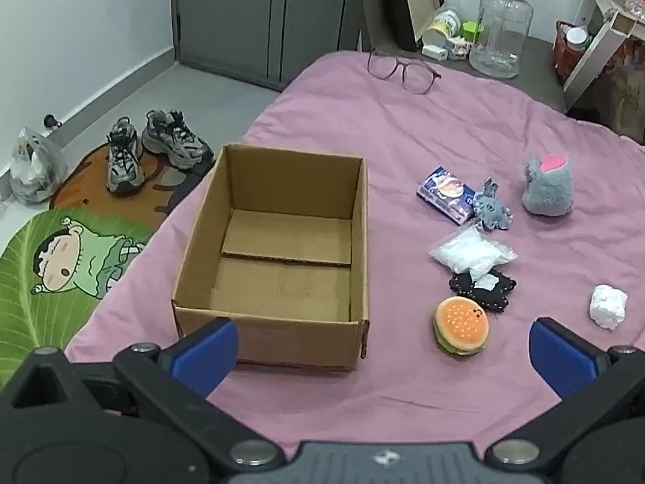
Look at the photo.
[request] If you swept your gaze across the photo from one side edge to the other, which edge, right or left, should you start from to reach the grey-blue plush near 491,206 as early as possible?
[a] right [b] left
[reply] a
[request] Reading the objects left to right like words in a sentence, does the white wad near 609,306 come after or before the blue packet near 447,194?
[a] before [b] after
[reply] b
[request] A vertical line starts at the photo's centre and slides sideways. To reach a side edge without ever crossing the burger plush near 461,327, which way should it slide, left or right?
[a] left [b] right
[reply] a
